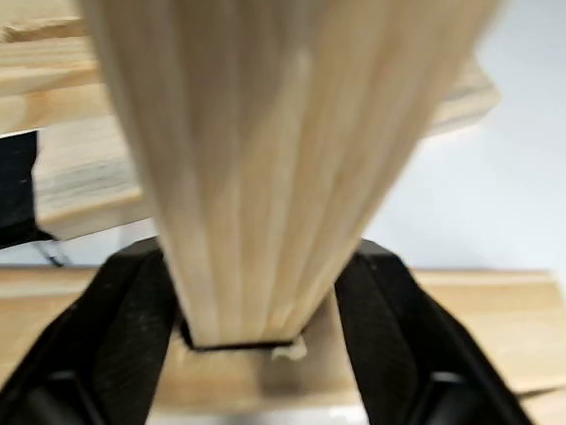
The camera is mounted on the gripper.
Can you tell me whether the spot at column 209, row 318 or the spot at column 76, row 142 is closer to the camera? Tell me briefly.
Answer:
Going with the spot at column 209, row 318.
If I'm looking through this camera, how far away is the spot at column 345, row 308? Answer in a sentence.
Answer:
It's roughly 7.7 cm from the lens.
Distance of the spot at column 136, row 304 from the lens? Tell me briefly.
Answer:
Roughly 6.3 cm from the viewpoint.
